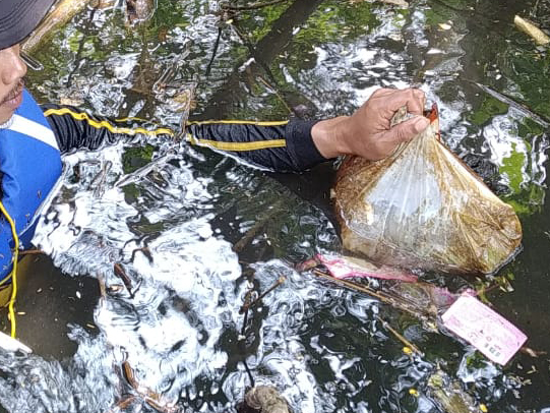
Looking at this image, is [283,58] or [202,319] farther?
[283,58]

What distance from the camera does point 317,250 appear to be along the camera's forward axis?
3.33 metres

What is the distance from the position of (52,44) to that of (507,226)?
8.77 ft

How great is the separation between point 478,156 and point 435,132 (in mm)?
705

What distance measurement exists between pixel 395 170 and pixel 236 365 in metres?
1.01

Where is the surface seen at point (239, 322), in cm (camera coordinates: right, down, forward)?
(-15, 48, 309)

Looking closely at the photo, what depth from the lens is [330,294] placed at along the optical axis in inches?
125

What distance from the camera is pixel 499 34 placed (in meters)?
4.39

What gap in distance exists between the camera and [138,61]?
13.6 feet

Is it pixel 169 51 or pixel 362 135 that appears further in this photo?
pixel 169 51

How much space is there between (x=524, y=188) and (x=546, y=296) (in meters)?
0.60

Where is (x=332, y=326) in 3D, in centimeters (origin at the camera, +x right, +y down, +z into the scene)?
(23, 48, 309)

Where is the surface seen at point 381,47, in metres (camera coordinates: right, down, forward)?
(0.59, -0.90, 4.27)

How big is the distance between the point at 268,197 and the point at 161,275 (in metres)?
0.64

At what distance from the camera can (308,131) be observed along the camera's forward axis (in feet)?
10.8

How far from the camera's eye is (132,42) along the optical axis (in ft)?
13.9

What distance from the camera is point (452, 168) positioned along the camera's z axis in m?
3.09

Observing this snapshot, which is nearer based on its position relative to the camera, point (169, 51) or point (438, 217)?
point (438, 217)

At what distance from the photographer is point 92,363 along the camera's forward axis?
116 inches

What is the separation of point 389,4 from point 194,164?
1746mm

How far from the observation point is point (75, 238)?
11.0ft
